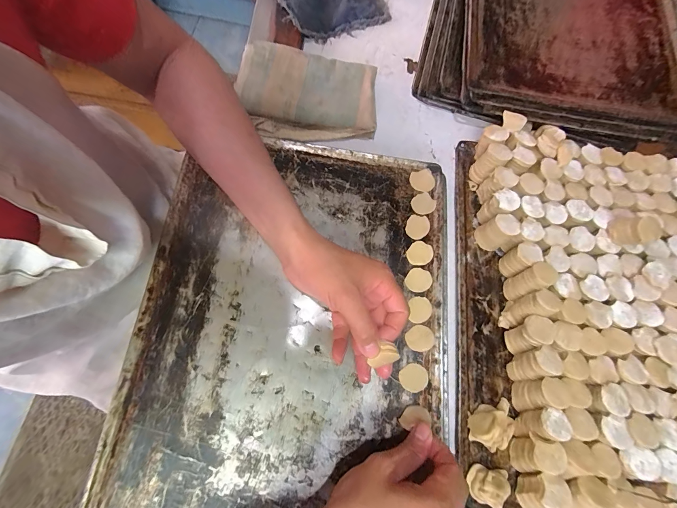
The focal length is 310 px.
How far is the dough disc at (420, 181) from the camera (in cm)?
41.0
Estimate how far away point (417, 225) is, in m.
0.389
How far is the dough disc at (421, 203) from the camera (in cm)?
40.0
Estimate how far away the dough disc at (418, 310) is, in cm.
35.8
